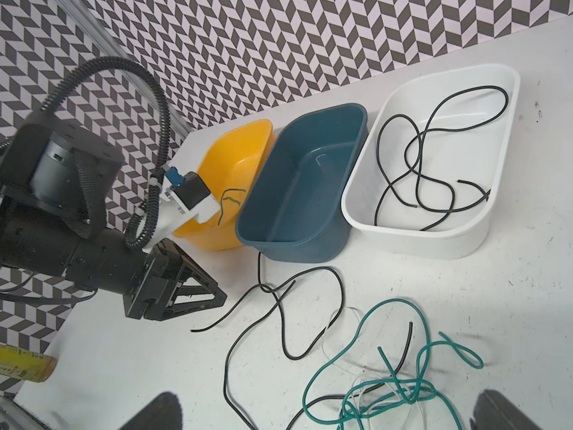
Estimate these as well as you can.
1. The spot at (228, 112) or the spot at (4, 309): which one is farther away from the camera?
the spot at (228, 112)
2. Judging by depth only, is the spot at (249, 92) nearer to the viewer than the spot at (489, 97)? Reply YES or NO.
NO
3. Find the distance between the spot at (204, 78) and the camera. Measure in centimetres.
81.1 centimeters
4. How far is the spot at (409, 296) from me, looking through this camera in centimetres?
31.3 centimeters
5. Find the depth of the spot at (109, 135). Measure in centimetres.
87.1 centimeters
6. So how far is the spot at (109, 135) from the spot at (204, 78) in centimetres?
30.0 centimeters
